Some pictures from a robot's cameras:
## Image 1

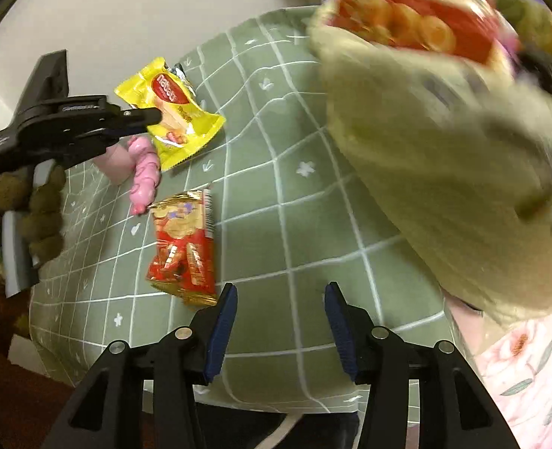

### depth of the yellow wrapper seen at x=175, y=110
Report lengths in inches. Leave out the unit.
7.8

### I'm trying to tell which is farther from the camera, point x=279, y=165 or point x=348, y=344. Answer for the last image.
point x=279, y=165

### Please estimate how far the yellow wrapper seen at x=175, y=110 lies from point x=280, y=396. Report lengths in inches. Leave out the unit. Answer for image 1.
10.1

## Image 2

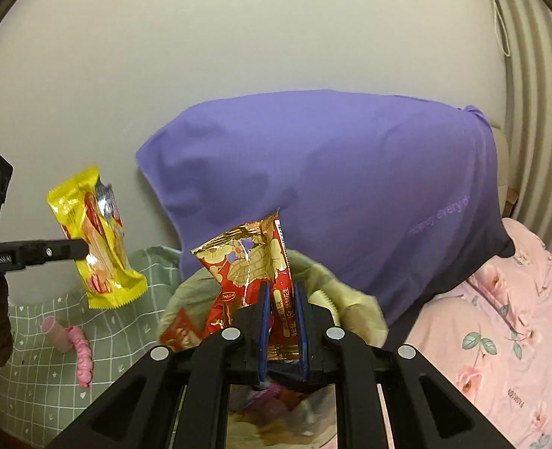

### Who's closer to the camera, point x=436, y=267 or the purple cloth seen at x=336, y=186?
purple cloth seen at x=336, y=186

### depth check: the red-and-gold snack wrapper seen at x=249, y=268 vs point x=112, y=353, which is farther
point x=112, y=353

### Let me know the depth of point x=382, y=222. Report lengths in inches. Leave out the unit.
15.1

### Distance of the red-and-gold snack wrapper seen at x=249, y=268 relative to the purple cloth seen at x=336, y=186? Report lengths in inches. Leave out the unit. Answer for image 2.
9.5

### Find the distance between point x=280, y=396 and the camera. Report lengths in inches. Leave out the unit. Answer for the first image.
4.5

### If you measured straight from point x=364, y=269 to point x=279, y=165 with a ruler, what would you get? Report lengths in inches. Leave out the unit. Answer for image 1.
4.5

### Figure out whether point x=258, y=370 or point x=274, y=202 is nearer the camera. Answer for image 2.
point x=258, y=370

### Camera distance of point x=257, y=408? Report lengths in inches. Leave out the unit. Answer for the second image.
6.4

